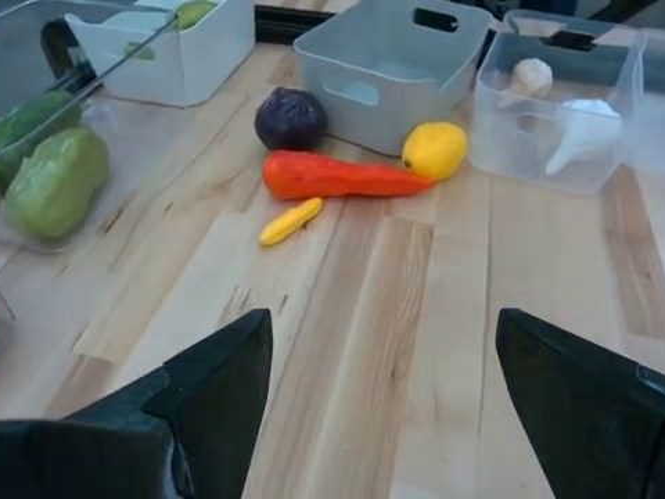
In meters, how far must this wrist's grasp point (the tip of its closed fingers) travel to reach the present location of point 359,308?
0.204

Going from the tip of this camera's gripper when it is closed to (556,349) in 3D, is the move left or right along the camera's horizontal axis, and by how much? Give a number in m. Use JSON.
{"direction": "right", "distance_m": 0.028}

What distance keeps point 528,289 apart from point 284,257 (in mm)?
182

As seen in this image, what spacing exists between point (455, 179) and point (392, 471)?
262 mm

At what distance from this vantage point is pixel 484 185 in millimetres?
404

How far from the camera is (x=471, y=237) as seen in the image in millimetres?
359

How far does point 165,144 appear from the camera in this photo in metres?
0.446

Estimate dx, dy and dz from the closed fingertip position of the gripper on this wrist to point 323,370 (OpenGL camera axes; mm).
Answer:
(-18, -56, -171)

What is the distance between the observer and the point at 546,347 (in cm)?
8.3

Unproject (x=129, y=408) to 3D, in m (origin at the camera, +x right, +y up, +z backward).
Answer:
(-0.028, -0.022, -0.062)

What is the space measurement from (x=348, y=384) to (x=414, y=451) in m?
0.054

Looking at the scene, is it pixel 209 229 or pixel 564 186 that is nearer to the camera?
pixel 209 229

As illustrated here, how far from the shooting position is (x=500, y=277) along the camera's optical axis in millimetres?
330

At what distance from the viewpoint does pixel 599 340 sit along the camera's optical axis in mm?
294

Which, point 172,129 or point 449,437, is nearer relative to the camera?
point 449,437

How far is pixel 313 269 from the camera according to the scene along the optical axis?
1.103 feet

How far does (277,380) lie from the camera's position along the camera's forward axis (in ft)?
0.905

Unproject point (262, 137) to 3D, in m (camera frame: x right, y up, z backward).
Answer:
(-0.063, 0.100, -0.407)

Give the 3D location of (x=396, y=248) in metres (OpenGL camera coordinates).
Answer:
(0.051, 0.000, -0.350)

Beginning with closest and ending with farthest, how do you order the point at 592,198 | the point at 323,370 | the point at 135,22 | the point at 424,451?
the point at 424,451 < the point at 323,370 < the point at 592,198 < the point at 135,22

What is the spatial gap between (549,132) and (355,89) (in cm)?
16.8

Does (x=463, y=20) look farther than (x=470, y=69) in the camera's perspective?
Yes

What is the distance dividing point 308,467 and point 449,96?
0.340 meters

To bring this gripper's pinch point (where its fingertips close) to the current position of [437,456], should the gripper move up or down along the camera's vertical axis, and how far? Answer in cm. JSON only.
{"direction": "down", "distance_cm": 9.4}

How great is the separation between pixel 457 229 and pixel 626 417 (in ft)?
1.019

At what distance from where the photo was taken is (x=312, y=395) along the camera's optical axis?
0.883 ft

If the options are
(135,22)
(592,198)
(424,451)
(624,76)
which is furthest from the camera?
(624,76)
